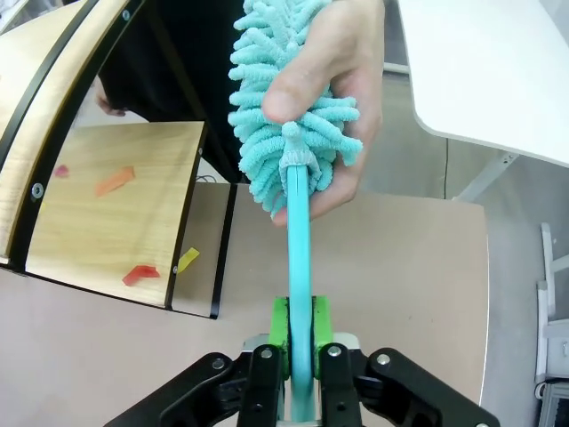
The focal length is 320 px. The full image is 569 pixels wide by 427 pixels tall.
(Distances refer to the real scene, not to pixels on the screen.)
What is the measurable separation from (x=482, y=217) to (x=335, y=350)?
1.481 ft

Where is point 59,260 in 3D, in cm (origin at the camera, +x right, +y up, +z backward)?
(-25.1, -4.4, -29.7)

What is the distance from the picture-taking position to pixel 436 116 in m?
0.504

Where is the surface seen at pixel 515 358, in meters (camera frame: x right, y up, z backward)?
(1.074, -0.637, -1.104)

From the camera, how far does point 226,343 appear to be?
41.0 cm

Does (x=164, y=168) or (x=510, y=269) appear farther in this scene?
(x=510, y=269)

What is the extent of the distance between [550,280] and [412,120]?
1100 millimetres

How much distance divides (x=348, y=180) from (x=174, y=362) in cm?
37.2

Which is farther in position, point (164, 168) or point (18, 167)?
point (164, 168)

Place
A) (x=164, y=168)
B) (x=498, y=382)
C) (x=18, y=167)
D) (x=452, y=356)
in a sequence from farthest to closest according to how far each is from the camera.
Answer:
(x=498, y=382) → (x=452, y=356) → (x=164, y=168) → (x=18, y=167)

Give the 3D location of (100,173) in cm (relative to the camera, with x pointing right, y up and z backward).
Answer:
(-21.2, 5.4, -32.8)

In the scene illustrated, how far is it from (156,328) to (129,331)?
0.048 m

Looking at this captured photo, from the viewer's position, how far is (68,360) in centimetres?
41.0

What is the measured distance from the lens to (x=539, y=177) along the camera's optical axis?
135.4 centimetres

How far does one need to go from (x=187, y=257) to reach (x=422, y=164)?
1317mm

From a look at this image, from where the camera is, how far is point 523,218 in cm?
129.2

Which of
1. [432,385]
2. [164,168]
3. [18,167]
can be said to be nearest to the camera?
[432,385]

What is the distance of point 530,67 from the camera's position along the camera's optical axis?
554 millimetres

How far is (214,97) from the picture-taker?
2.027 ft

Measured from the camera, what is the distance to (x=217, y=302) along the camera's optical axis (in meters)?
0.429

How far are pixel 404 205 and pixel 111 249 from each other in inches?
15.59

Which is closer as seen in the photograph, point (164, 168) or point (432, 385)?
point (432, 385)

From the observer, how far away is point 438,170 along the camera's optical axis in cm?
141.8
